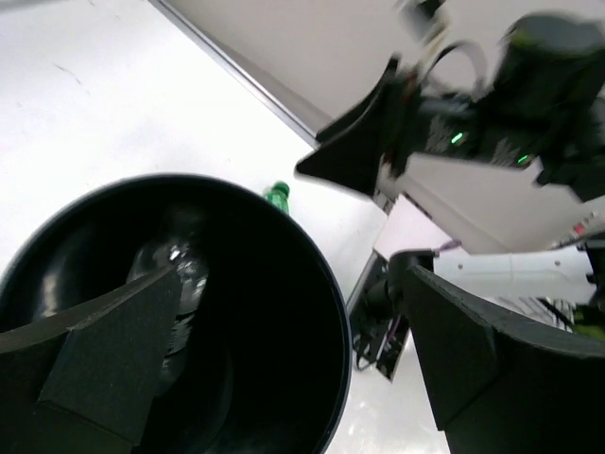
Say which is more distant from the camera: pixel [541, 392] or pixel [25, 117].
pixel [25, 117]

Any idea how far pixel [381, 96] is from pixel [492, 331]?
approximately 23.6 cm

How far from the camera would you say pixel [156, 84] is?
approximately 63.3 cm

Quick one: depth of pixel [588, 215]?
approximately 70.5 cm

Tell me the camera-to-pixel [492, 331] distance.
approximately 8.1 cm

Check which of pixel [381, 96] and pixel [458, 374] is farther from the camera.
pixel [381, 96]

